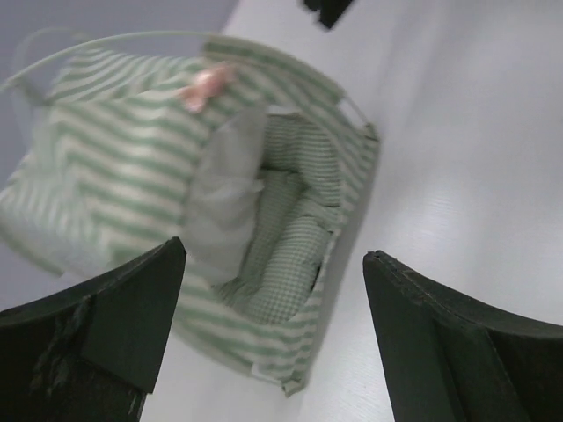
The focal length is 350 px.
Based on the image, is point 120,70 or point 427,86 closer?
point 120,70

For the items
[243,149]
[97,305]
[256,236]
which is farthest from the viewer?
[256,236]

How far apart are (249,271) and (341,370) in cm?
16.8

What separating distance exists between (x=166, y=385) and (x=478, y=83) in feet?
2.052

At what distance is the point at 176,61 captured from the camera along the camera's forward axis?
11.51 inches

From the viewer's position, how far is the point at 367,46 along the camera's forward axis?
0.571 metres

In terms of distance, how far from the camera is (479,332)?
6.2 centimetres

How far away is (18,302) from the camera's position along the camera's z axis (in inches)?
21.85

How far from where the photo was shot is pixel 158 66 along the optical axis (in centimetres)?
29.9

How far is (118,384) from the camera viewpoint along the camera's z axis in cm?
9.8

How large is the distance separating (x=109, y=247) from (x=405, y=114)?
43.4 cm

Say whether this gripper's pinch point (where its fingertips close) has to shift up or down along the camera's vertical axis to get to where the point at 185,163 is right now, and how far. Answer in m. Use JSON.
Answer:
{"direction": "up", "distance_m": 0.061}

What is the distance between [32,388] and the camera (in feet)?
0.218

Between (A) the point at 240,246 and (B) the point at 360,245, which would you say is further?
(B) the point at 360,245

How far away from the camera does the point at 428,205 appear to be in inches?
17.65

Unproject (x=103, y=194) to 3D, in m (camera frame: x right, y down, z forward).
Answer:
(-0.136, -0.015, 0.257)

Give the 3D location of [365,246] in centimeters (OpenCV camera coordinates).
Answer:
(11.0, 4.2, 46.3)

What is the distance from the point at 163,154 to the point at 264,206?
212mm

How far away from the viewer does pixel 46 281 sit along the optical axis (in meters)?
0.583

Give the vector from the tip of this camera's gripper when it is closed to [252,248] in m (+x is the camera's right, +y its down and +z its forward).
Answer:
(-0.034, 0.025, 0.303)

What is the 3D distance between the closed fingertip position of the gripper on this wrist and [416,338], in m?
0.073

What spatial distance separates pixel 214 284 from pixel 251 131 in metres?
0.159

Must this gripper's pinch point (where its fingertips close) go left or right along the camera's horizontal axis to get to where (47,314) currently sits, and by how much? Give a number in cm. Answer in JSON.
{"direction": "left", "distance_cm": 4.9}

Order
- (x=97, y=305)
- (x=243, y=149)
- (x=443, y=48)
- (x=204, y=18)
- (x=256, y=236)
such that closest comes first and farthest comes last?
(x=97, y=305)
(x=243, y=149)
(x=256, y=236)
(x=443, y=48)
(x=204, y=18)

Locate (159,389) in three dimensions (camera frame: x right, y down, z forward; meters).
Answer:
(-0.185, 0.261, 0.509)

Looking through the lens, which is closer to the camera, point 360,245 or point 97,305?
point 97,305

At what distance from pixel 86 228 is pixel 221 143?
12.8 centimetres
